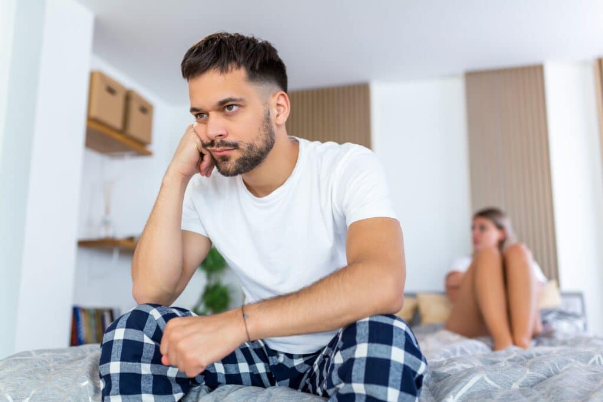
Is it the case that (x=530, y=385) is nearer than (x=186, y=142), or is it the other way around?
(x=530, y=385)

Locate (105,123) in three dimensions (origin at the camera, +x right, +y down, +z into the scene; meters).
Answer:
(-1.35, -0.54, 3.91)

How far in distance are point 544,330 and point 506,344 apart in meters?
0.54

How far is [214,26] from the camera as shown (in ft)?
13.0

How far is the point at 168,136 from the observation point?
553 cm

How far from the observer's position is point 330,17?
3842mm

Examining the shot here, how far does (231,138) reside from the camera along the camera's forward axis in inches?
57.4

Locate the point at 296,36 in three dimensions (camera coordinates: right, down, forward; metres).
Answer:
(-0.04, -1.21, 4.13)

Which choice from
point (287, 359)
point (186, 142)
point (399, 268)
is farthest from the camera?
point (186, 142)

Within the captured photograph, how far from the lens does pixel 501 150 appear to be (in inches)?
183

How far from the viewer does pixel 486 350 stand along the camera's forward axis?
2357mm

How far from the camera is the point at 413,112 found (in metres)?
4.95

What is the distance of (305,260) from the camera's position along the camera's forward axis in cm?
138

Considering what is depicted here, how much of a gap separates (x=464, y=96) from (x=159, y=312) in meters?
4.10

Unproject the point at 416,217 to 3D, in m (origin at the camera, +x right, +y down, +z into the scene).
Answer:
(0.97, 0.14, 4.79)

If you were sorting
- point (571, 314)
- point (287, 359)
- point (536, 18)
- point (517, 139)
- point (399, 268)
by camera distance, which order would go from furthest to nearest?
point (517, 139), point (536, 18), point (571, 314), point (287, 359), point (399, 268)

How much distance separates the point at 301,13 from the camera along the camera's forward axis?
150 inches

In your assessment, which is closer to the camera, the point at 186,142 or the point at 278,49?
the point at 186,142

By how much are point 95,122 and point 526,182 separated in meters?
3.31

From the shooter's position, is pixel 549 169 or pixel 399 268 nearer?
pixel 399 268

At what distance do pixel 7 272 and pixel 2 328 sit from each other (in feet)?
0.94

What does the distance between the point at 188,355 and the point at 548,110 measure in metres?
4.36

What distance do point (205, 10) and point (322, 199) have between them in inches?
108
